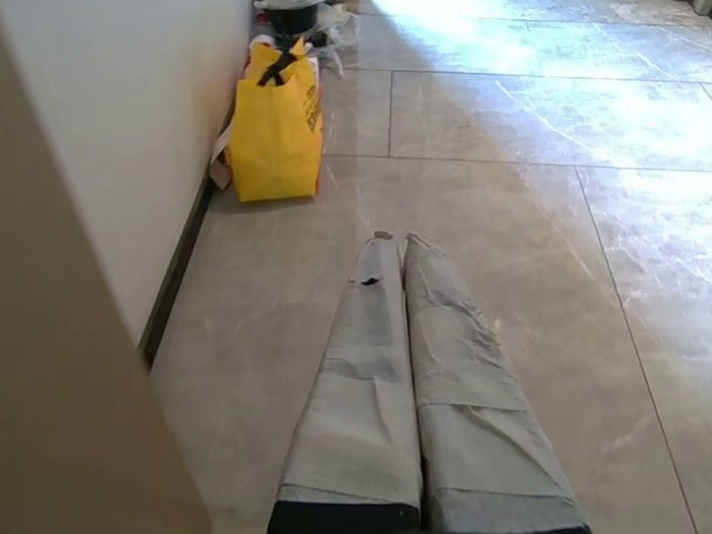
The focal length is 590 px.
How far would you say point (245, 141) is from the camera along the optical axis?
1.095m

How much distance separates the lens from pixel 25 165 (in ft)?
1.043

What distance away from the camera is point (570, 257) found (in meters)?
1.113

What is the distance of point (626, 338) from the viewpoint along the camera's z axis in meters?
0.973

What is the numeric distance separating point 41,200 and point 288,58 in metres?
0.911

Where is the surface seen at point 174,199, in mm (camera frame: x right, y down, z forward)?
(-323, -118, 1033)

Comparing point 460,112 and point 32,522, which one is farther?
point 460,112

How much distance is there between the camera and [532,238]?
45.24 inches

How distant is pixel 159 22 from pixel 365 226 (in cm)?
51.1

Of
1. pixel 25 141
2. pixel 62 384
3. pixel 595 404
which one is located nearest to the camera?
pixel 25 141

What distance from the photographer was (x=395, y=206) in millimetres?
1210

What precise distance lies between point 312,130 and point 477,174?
376 mm

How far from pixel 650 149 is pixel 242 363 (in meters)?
1.065

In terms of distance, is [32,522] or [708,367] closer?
[32,522]

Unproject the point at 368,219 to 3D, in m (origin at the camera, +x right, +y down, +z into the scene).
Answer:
(0.023, -0.094, 1.182)

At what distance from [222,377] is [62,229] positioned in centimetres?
57.9

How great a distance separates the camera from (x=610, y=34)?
1832 millimetres

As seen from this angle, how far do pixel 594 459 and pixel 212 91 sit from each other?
3.255ft

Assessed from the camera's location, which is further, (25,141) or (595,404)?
(595,404)

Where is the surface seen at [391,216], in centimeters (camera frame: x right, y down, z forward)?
(6.8, -10.2, 118.8)

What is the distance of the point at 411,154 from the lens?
1345 millimetres

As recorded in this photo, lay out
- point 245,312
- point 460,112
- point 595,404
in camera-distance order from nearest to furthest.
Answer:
point 595,404, point 245,312, point 460,112

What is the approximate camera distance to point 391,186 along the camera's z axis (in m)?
1.260
